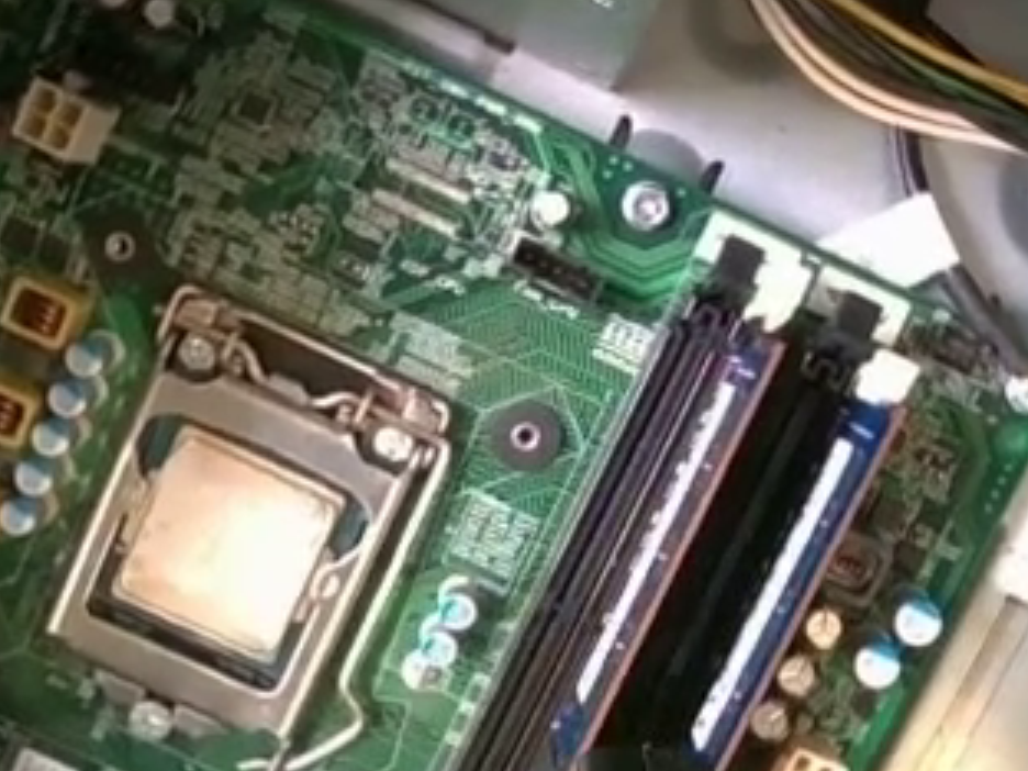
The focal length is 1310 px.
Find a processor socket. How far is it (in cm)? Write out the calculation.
Pixel: (278, 476)
Opposite edges: (184, 717), (327, 345)
Apparent size = sqrt((327 - 184)^2 + (717 - 345)^2) = 399 px
Actual size ≈ 6.9 cm
Depth = focal length * actual size / apparent size = 1310 * 6.9 / 399 = 22.7 cm
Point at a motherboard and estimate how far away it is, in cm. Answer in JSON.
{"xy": [182, 436], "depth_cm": 21.7}
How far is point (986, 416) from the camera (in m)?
0.222
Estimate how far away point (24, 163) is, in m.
0.215
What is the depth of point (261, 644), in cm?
22.1
